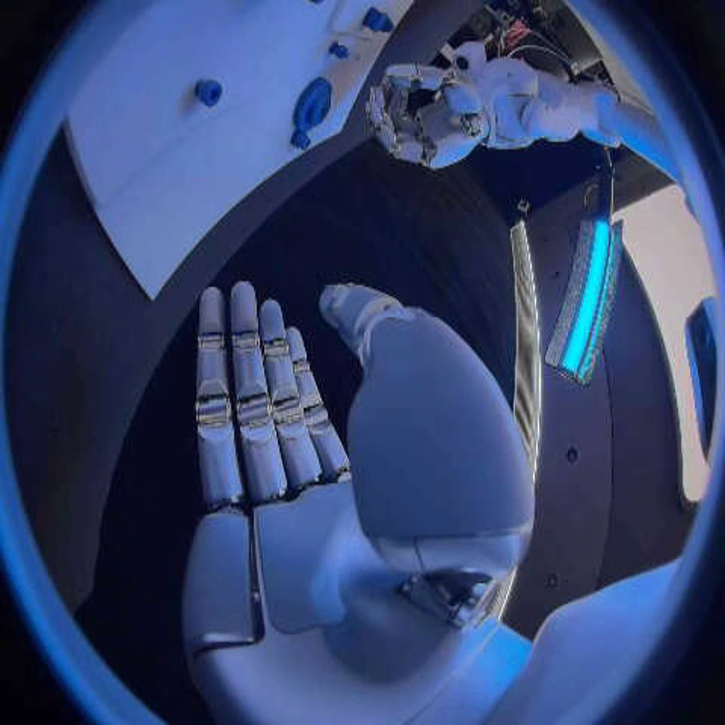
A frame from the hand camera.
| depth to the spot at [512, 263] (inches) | 81.6 |
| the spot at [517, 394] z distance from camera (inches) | 66.8 |
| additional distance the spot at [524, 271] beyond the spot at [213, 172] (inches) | 71.9 |
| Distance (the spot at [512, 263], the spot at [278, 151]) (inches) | 115.1 |
